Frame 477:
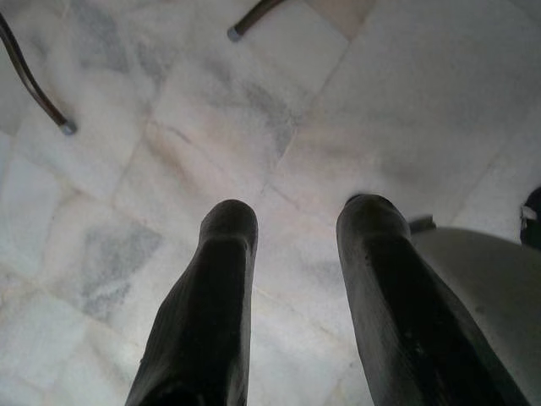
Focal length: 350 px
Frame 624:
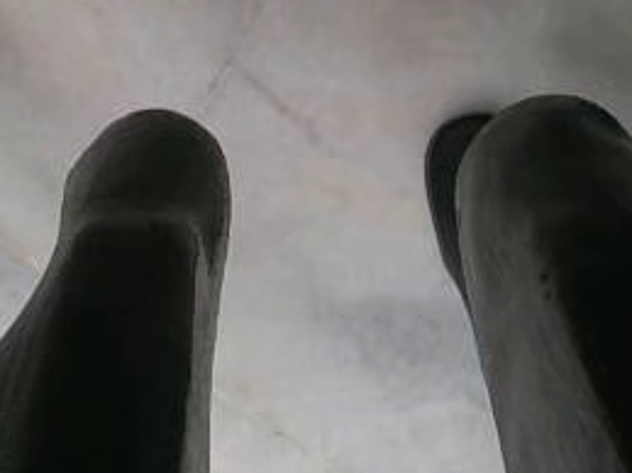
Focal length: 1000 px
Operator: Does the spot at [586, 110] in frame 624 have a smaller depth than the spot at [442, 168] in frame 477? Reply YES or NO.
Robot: YES
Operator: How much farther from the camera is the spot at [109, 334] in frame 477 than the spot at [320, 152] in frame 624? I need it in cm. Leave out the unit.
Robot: 8.9
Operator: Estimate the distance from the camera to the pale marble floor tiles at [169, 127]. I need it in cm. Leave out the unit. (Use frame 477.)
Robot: 62.3
